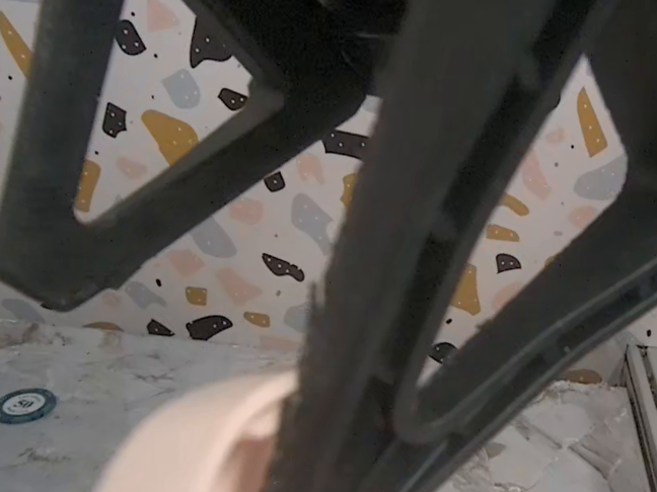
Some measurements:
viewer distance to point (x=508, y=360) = 7.7 cm
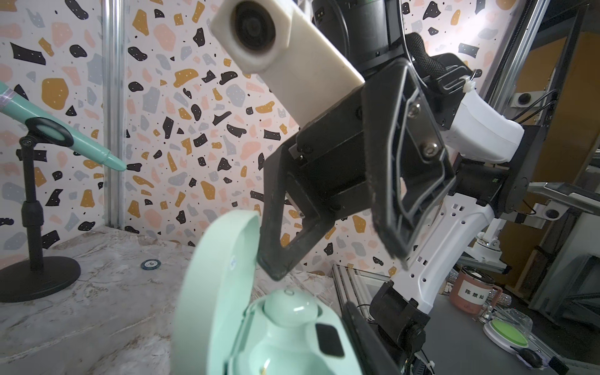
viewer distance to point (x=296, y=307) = 7.9 cm
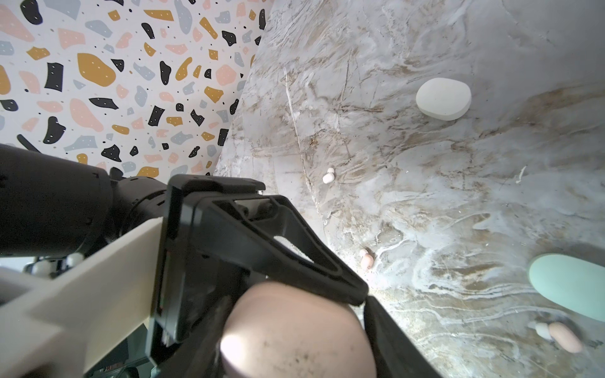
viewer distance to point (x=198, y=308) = 11.0 cm
